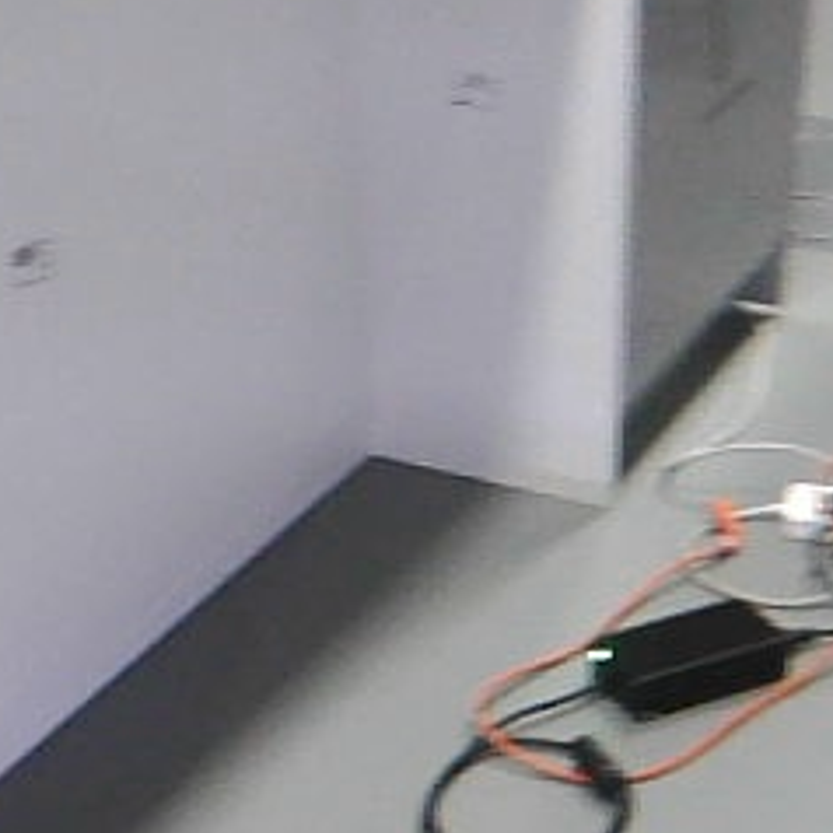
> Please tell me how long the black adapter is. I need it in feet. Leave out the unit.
0.6
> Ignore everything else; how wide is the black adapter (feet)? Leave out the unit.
0.3
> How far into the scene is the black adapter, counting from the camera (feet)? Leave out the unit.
5.4
